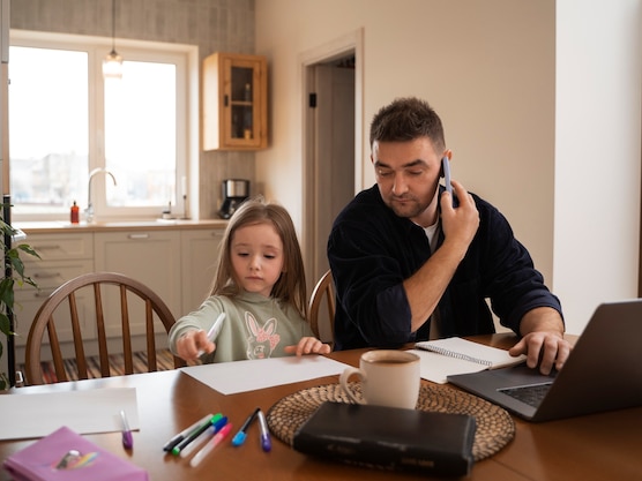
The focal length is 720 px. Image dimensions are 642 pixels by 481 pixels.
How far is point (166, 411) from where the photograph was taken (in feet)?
3.53

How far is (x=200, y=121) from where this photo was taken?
17.5 feet

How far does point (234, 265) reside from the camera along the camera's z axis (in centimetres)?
171

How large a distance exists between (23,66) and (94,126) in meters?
0.61

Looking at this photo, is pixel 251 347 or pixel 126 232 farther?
pixel 126 232

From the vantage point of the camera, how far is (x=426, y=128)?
5.62ft

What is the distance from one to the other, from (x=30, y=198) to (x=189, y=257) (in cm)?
123

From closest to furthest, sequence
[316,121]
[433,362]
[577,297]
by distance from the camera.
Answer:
[433,362]
[577,297]
[316,121]

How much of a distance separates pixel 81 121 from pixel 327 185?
1888 mm

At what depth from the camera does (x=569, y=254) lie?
276 centimetres

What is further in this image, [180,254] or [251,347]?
[180,254]

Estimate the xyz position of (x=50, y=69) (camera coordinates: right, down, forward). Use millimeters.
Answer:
(-1916, -1209, 5079)

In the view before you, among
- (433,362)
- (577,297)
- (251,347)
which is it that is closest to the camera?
(433,362)

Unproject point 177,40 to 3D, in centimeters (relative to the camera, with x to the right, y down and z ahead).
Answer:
(-103, -143, 515)

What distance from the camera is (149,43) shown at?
510 centimetres

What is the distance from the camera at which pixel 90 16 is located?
4892 mm

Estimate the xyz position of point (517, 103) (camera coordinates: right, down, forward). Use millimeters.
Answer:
(776, -542, 2833)

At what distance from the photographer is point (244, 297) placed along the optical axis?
174 centimetres

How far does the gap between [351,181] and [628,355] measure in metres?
3.92

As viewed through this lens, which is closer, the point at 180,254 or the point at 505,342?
the point at 505,342

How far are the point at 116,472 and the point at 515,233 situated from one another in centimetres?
234

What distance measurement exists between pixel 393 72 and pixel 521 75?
974 mm

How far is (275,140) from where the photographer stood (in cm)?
516
